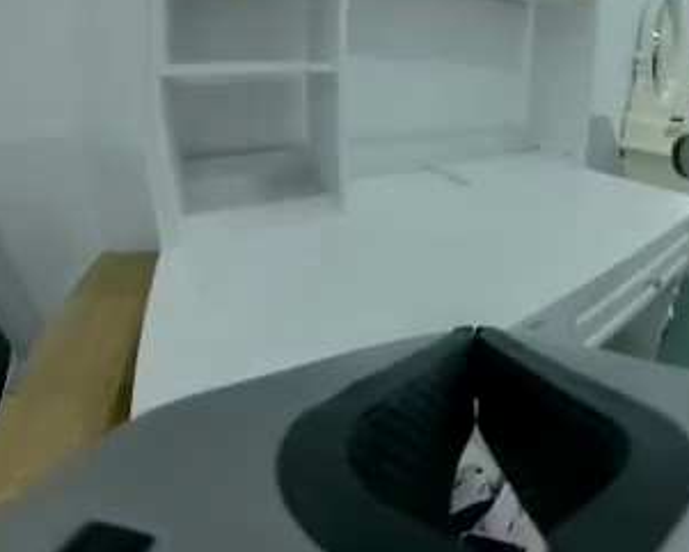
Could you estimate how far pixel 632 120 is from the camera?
41.86 inches

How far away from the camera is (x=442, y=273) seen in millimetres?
424

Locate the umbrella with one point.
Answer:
(479, 495)

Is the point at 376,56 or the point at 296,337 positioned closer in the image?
the point at 296,337

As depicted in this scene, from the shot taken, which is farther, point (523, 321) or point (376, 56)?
point (376, 56)

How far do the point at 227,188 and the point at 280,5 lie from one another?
38.5 cm

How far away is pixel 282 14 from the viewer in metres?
0.59

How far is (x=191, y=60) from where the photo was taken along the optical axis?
59.3cm

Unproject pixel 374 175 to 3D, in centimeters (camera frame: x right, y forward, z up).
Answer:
(6.4, 81.9, 23.8)

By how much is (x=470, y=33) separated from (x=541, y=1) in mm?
267

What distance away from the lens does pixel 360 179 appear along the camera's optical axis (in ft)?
2.59

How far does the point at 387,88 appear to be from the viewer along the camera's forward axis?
73.4cm

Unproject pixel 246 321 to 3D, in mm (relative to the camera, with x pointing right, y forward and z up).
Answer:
(-100, 382, -48)

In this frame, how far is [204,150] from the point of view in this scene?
686 millimetres

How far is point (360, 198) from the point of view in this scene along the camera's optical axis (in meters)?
0.68

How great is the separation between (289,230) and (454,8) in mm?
689

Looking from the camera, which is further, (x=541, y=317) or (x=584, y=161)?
(x=584, y=161)

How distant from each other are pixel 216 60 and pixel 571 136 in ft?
3.02
